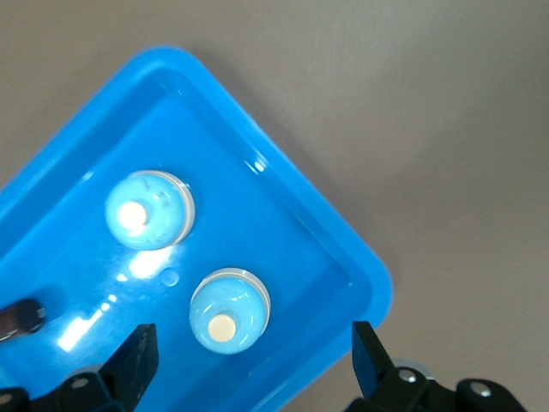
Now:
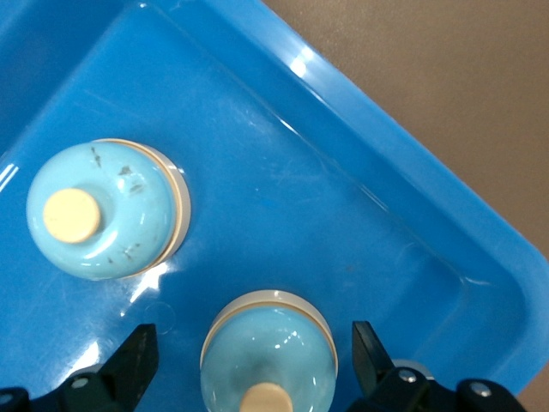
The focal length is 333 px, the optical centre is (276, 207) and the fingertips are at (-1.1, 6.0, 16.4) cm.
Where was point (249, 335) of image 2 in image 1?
[219, 291]
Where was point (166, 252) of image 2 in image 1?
[178, 239]
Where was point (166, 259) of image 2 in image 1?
[177, 243]
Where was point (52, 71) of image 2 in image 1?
[123, 127]
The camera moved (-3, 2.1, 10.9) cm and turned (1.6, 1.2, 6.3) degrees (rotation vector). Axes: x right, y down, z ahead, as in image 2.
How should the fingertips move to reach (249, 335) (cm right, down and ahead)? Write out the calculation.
Match in image 1: (219, 291)
Lens distortion: small
Corrected for the turn = (219, 291) rotated by (-1.6, -1.2, -6.3) degrees = (222, 307)
Disparity in y = 307 − 335 = -28 px
Pixels from centre = 307 − 207 = 100 px
Depth = (focal length × move down − pixels from centre × move ahead) / disparity = (333 × 2.1 − 100 × 10.9) / (-28) = (699.3 − 1090) / (-28) = -390.7 / (-28) = 14.0 cm
Right of the camera = (x − centre x) × depth / focal length = (249 − 276) × 14.0 / 333 = -1.1 cm
Down from the camera = (y − centre y) × depth / focal length = (335 − 207) × 14.0 / 333 = 5.4 cm
Offset = (right, down, depth) − fingertips = (-1.1, 5.4, 14.0) − (-1.1, 6.0, 16.4) = (0.0, -0.6, -2.4) cm
Would closing now pinch that exact spot? yes
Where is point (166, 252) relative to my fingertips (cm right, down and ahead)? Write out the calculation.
Match in image 1: (178, 239)
Lens distortion: small
Corrected for the turn = (178, 239) rotated by (-1.6, -1.2, -6.3) degrees = (175, 260)
Disparity in x = 175 − 166 = 9 px, too small to triangulate
Depth ≈ 14.6 cm
Right of the camera = (x − centre x) × depth / focal length = (166 − 276) × 14.6 / 333 = -4.8 cm
Down from the camera = (y − centre y) × depth / focal length = (252 − 207) × 14.6 / 333 = 2.0 cm
Offset = (right, down, depth) − fingertips = (-4.8, 2.0, 14.6) − (-1.1, 6.0, 16.4) = (-3.7, -4.0, -1.8) cm
Would closing now pinch that exact spot? no
